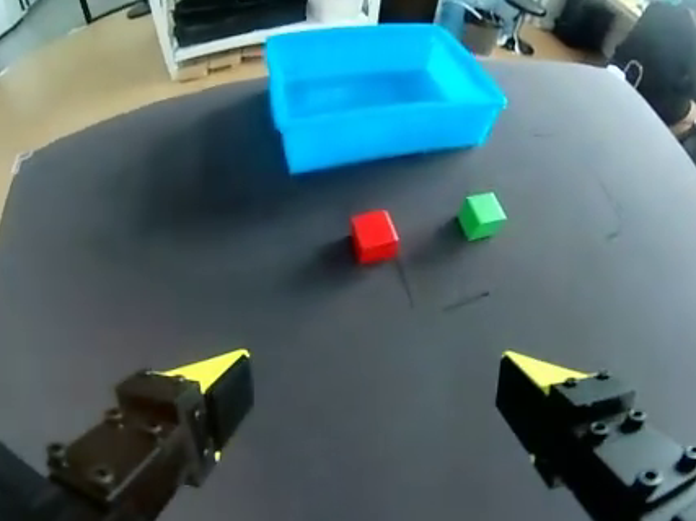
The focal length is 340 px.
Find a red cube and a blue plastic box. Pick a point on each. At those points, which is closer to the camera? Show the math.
Red cube: at (374, 235), depth ~ 26.9 cm
Blue plastic box: at (383, 134), depth ~ 31.2 cm
Depths: 26.9 < 31.2
Closer to the camera: red cube
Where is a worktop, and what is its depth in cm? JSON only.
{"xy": [162, 259], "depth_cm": 26.6}
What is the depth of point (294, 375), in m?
0.232
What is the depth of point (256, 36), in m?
1.494
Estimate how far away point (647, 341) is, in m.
0.267
